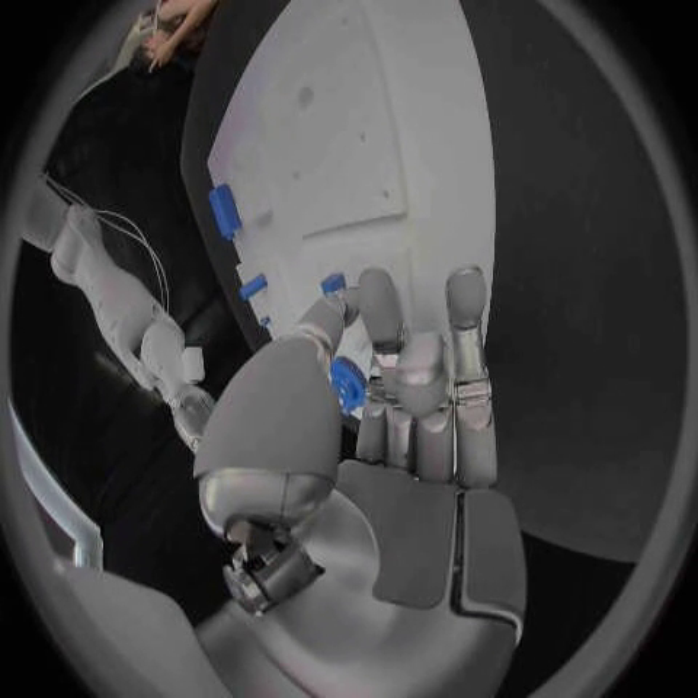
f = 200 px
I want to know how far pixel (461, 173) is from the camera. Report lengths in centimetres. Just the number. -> 7.4
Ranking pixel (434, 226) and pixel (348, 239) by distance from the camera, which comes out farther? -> pixel (348, 239)
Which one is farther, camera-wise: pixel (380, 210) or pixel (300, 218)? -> pixel (300, 218)
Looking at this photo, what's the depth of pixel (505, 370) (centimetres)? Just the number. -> 10.9
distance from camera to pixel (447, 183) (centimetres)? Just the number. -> 8.2
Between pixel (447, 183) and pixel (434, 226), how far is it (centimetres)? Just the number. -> 2.1
